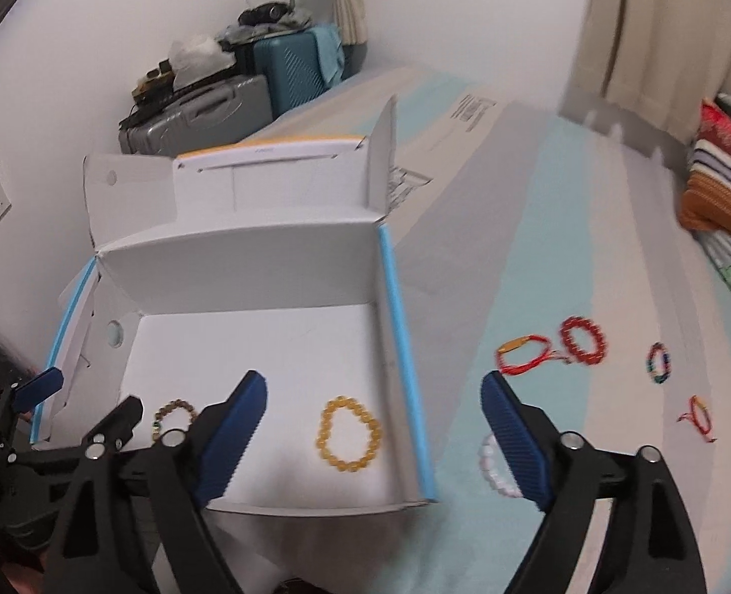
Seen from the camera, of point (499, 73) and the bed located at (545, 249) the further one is point (499, 73).
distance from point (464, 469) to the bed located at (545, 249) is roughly 362 millimeters
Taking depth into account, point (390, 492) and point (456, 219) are 401 millimeters apart.
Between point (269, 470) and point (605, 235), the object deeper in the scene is point (605, 235).
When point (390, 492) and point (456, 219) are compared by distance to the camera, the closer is point (390, 492).
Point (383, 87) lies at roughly 869 millimeters from the camera.
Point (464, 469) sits 245 millimeters from the camera.
